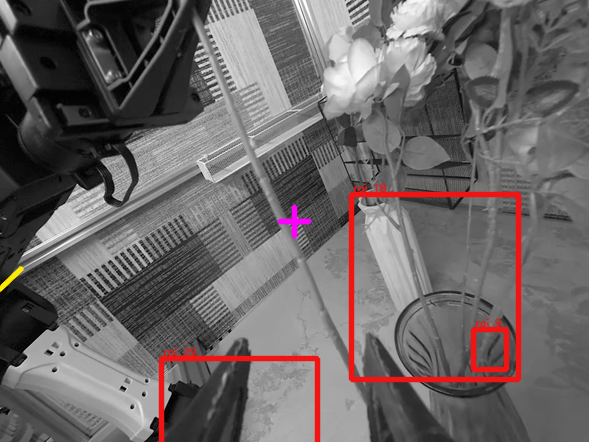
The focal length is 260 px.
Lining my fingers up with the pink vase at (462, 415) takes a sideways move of fifteen centimetres to the right.
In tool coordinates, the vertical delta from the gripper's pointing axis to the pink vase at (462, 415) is eighteen centimetres down.
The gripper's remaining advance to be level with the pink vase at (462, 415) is seven centimetres.
